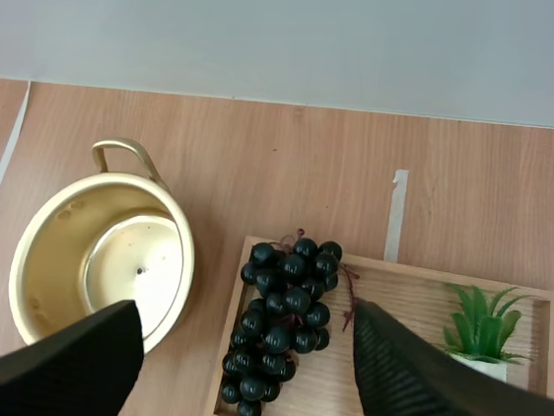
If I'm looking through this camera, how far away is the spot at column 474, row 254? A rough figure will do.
33 centimetres

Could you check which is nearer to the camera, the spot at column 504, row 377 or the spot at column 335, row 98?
The spot at column 504, row 377

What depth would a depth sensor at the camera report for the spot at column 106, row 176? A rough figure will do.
34 centimetres

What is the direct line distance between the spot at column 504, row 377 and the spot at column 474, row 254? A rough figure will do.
11 centimetres

